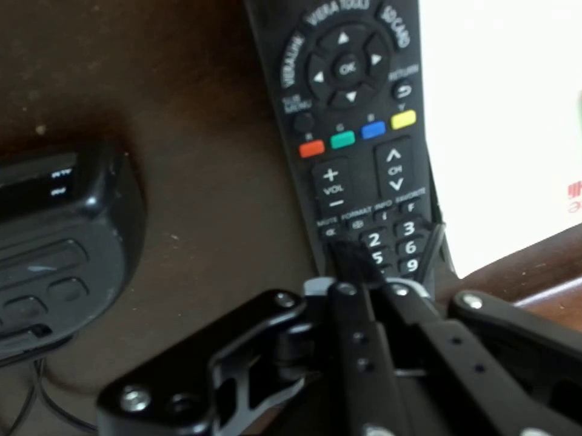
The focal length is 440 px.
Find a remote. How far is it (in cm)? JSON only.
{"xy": [337, 44], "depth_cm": 12.9}
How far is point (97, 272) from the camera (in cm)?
14.7
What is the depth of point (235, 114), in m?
0.164
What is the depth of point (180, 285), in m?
0.210
